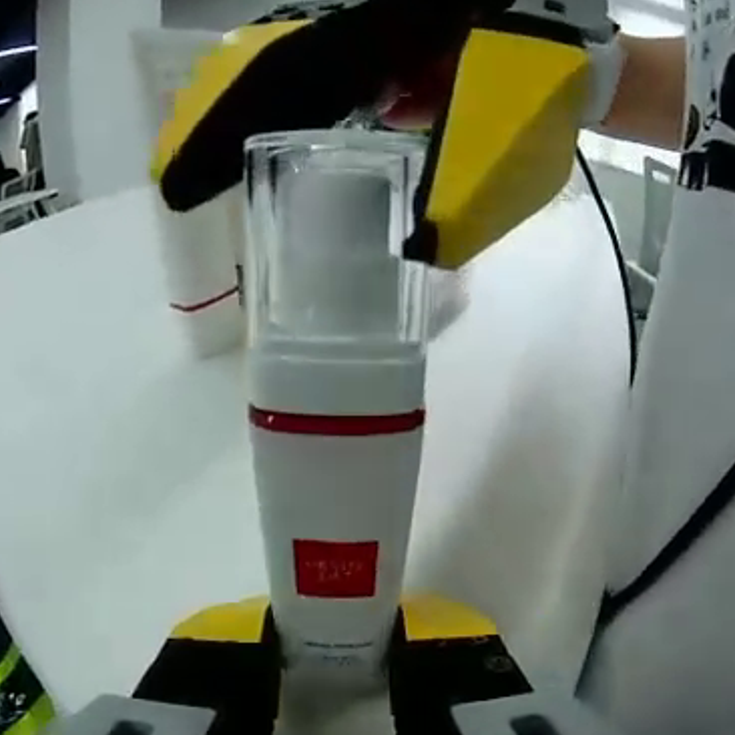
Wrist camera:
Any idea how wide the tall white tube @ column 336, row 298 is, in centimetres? Probably around 2.7 centimetres.
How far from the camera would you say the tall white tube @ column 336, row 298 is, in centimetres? Maybe 6.1 centimetres.
